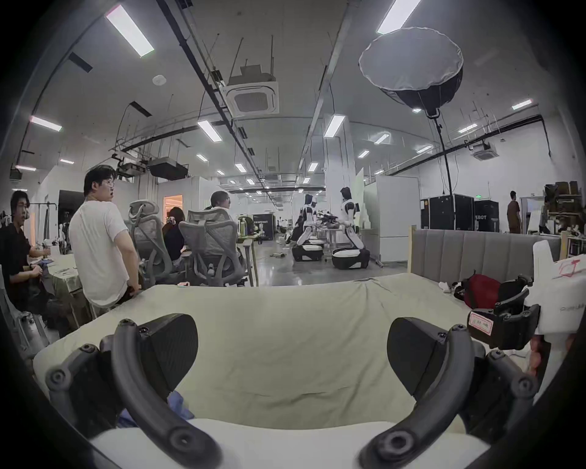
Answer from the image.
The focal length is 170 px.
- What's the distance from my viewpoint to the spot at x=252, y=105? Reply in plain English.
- The camera is separated from the spot at x=252, y=105 by 272 centimetres.
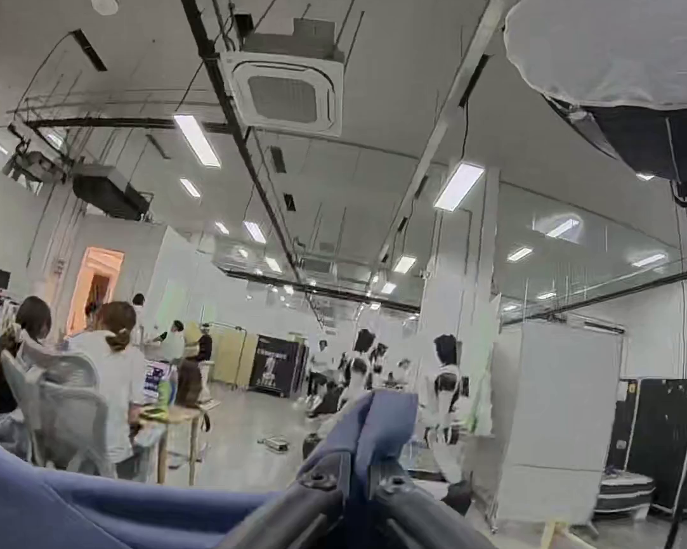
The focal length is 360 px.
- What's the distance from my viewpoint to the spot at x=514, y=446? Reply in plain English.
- The camera is separated from the spot at x=514, y=446 by 244 centimetres.
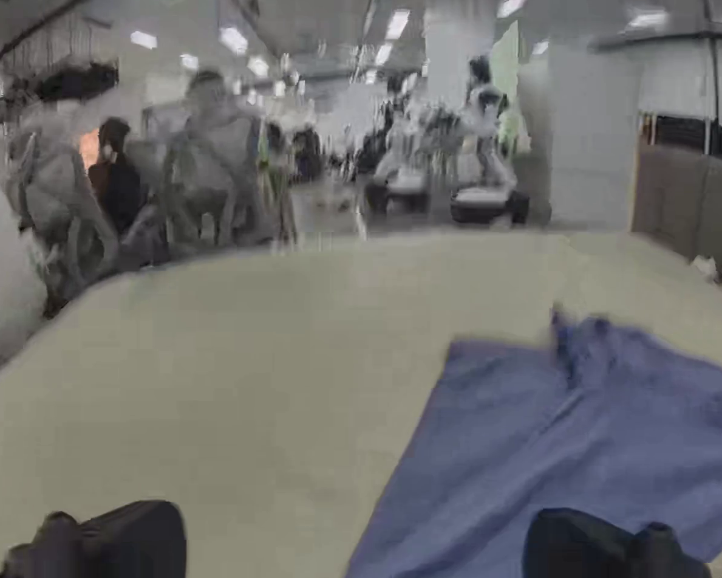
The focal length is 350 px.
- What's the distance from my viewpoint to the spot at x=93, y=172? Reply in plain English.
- The camera is separated from the spot at x=93, y=172 by 123 centimetres.
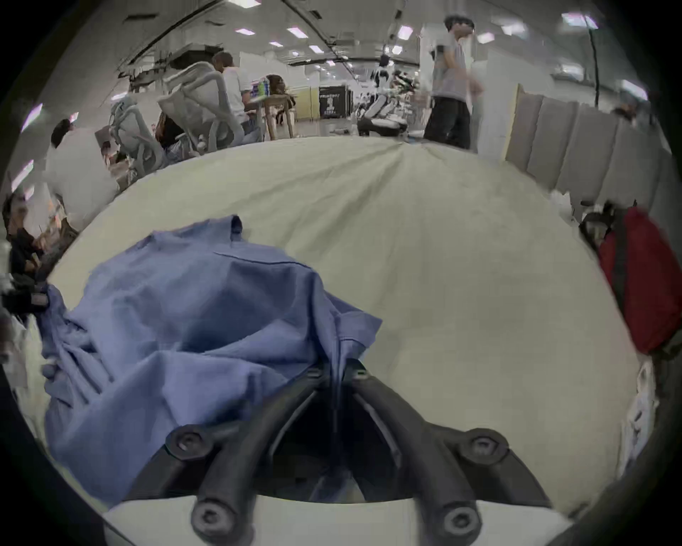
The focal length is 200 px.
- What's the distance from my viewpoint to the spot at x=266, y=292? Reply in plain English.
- The camera is separated from the spot at x=266, y=292 by 12 centimetres.
